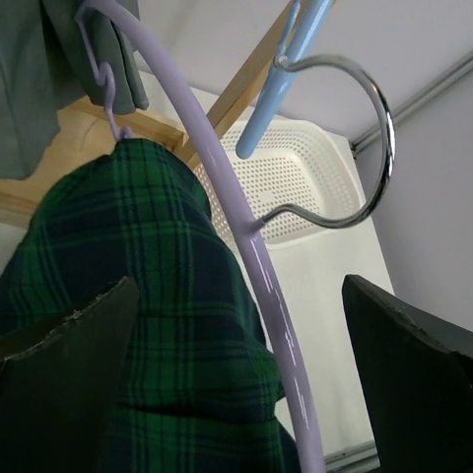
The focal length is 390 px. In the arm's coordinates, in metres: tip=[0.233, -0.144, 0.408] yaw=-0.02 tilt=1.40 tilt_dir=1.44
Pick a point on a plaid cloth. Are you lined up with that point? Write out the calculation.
Plaid cloth: at (199, 391)
Where the gripper would land, going straight down: (164, 323)
Error right in the image ≈ 0.022 m
Error up in the image ≈ -0.033 m
Image right, in the arm's axes = (cos(yaw), sin(yaw)) = (cos(-0.02), sin(-0.02)) = (1.000, -0.020)
Image up, in the arm's axes = (-sin(yaw), cos(yaw)) = (0.020, 1.000)
Move = error right × image right + error up × image up = 0.022 × (1.000, -0.020) + (-0.033) × (0.020, 1.000) = (0.021, -0.033) m
New position = tip + move = (0.233, -0.144) + (0.021, -0.033) = (0.254, -0.177) m
Length of the move = √(0.021² + (-0.033)²) = 0.039 m
Lined up (within 0.02 m)? 0.039 ≥ 0.02, so no
